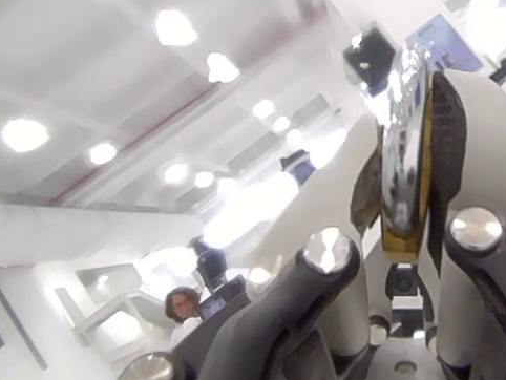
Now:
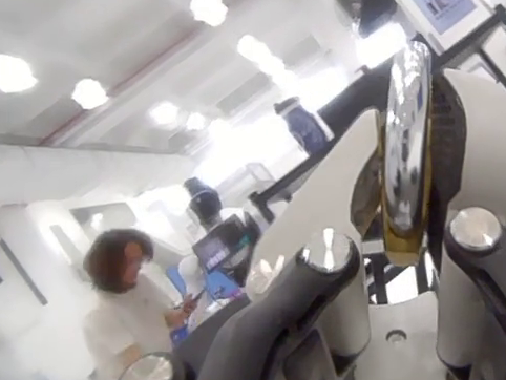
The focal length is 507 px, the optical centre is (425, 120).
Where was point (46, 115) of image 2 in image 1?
[57, 175]
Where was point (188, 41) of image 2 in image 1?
[201, 101]
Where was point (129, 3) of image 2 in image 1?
[145, 64]
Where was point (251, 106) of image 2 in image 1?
[260, 165]
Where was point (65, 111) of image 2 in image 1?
[76, 171]
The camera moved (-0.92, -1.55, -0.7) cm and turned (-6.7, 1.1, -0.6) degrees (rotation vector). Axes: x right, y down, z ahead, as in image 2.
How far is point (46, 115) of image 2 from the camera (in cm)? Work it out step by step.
In image 1: (57, 175)
Lens distortion: too large to triangulate
Depth by eye ≈ 538.4 cm
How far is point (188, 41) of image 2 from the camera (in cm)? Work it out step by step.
In image 1: (201, 101)
Lens distortion: small
Without the rotation = (201, 101) rotated by (6.7, -1.1, 0.6) degrees = (187, 38)
Shift in y = 38 - 41 = -3 px, too small to triangulate
Depth by eye ≈ 584.6 cm
